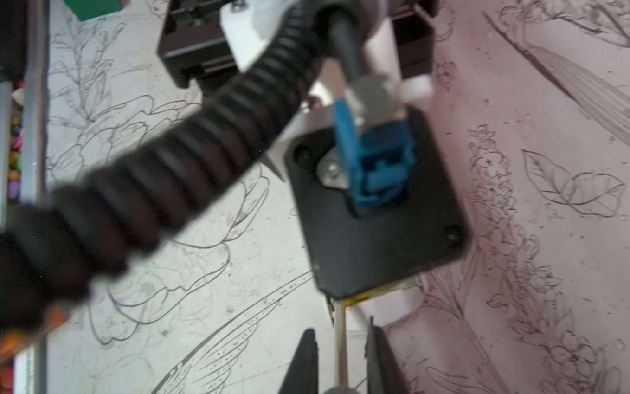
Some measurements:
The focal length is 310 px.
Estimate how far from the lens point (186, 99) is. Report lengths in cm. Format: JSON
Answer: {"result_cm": 22.2}
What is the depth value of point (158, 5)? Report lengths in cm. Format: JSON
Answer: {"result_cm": 24.9}
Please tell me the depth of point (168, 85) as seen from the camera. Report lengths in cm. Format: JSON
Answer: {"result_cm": 22.7}
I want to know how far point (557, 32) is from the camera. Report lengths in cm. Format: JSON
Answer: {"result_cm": 22.7}
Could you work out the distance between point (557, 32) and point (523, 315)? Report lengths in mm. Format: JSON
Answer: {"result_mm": 208}
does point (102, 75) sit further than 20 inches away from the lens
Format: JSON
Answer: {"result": false}
